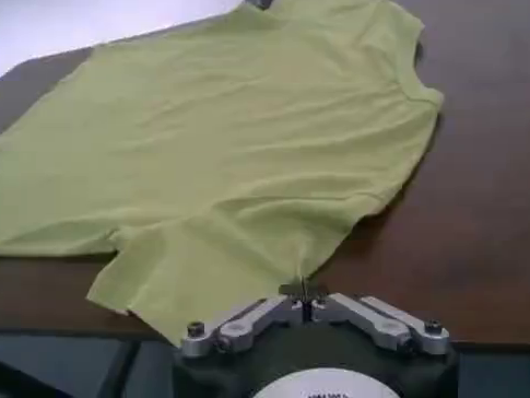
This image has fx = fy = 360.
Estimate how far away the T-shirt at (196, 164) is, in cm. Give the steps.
Actual size ≈ 44.8 cm
Edge pixels: (15, 255), (413, 56)
Size in the image = √((413 - 15)² + (255 - 56)²) = 445 px
Distance = focal length × actual size / size in the image = 360 × 44.8 / 445 = 36.2 cm
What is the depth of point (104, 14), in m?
0.854
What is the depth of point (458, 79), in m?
0.352
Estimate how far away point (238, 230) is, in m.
0.263
